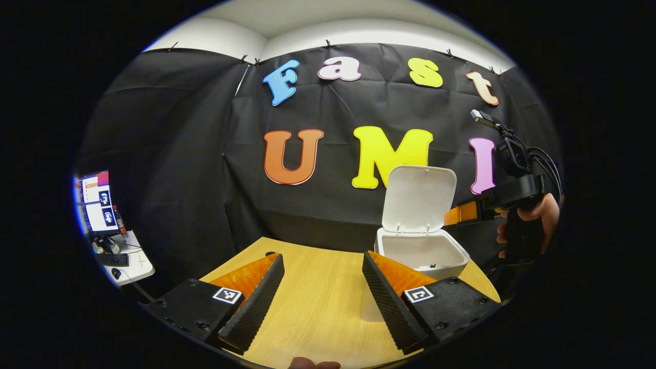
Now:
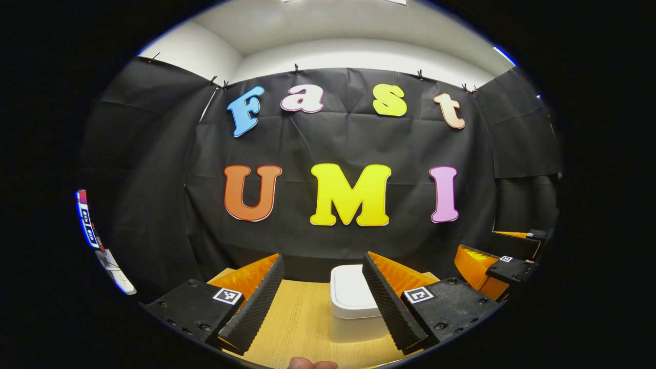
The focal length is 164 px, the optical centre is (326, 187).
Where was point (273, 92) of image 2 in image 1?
[309, 64]
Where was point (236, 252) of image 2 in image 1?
[273, 219]
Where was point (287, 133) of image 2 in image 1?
[327, 99]
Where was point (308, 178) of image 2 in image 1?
[350, 140]
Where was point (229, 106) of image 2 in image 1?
[265, 79]
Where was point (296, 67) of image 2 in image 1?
[328, 43]
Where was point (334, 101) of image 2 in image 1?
[371, 71]
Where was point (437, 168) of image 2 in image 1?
[476, 139]
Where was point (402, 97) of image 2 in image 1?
[436, 71]
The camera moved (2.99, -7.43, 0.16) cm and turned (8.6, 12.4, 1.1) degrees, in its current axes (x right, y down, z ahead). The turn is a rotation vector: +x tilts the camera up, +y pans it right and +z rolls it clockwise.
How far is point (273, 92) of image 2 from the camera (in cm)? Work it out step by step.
Same point in image 1: (309, 64)
Lens distortion: too large to triangulate
Estimated depth ≈ 73.2 cm
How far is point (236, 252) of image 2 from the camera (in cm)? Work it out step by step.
Same point in image 1: (273, 219)
Lens distortion: too large to triangulate
Estimated depth ≈ 62.6 cm
